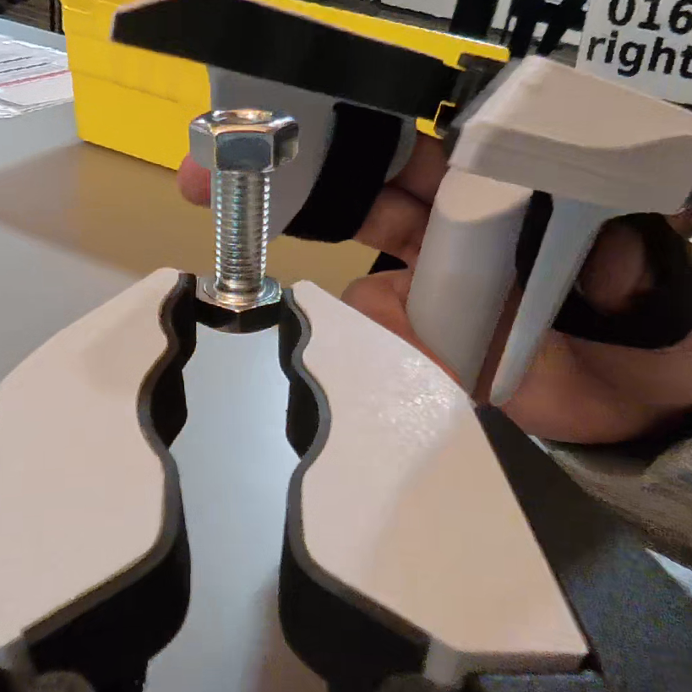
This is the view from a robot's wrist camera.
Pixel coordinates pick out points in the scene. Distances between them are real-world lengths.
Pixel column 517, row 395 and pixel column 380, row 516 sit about 6.1 in from each other.
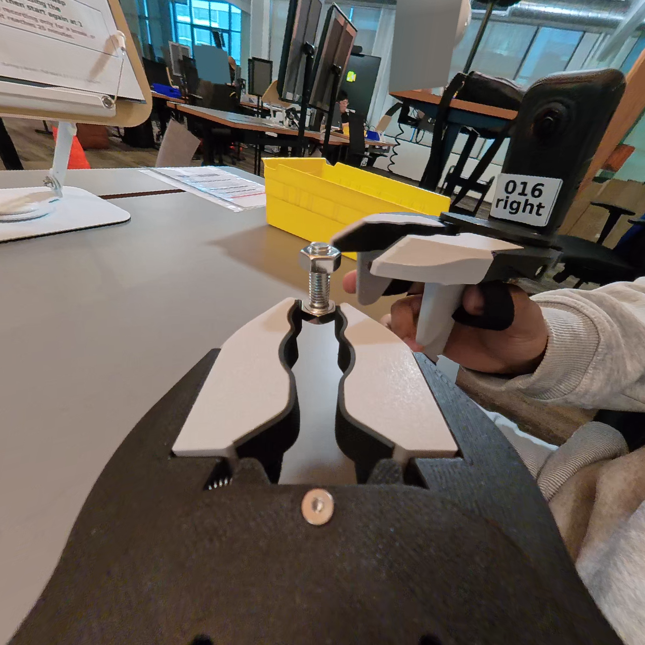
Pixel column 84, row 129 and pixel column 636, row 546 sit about 192.0 in from each other.
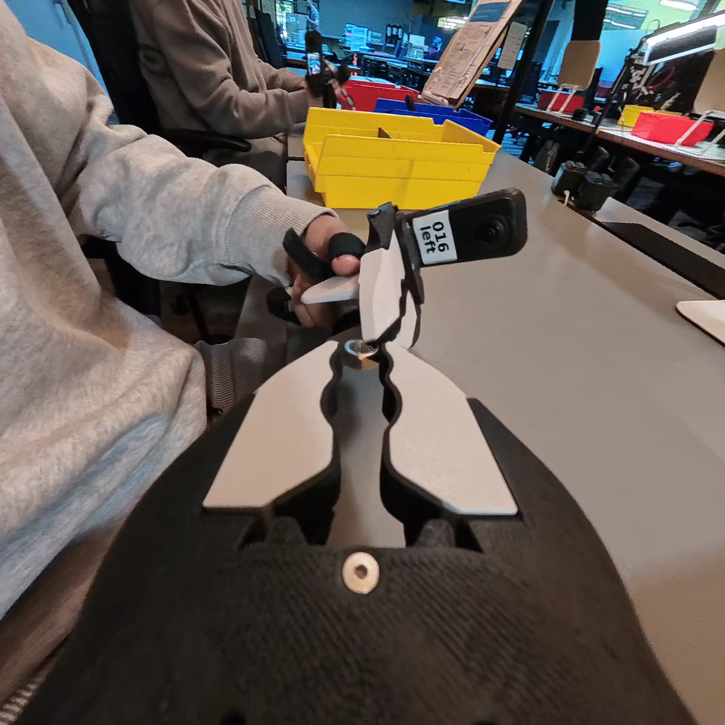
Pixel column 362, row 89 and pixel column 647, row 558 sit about 59.1 in from each other.
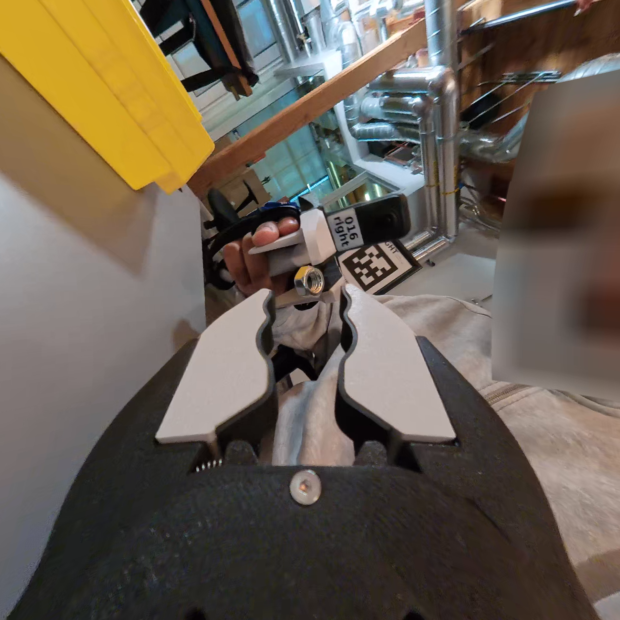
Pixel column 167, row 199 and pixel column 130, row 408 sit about 15.3 in from each other.
